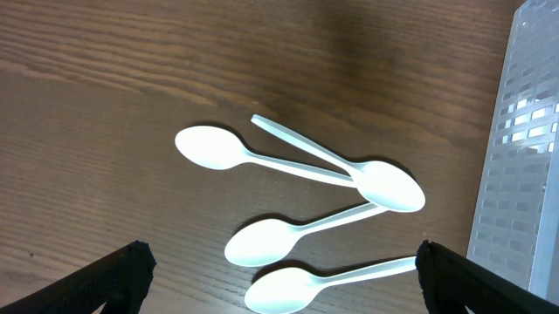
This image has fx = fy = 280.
**How much do the fingers need to go left or right to get in line with the white plastic spoon at column 208, row 144?
(A) 7 cm to the right (B) 7 cm to the left**
(B)

**Approach-axis distance from fingertips to the white plastic spoon at column 208, row 144, please.
(A) 17 cm (B) 10 cm (C) 29 cm (D) 6 cm**
(A)

